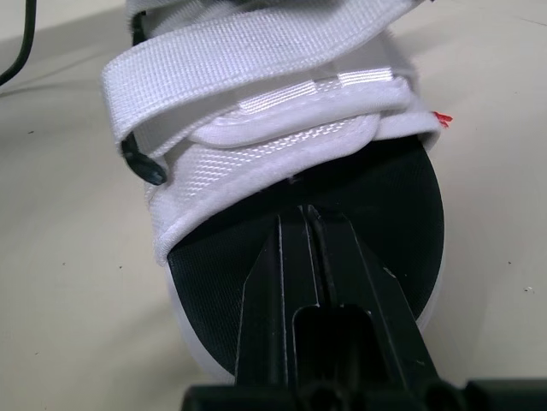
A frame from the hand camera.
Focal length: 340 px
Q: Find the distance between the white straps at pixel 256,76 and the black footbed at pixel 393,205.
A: 5.6 cm.
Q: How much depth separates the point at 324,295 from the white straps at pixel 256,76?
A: 2.6 cm.
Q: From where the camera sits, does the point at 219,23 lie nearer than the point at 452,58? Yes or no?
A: Yes.
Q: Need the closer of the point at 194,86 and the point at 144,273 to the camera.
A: The point at 194,86.
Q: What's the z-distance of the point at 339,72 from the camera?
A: 9.6 cm.
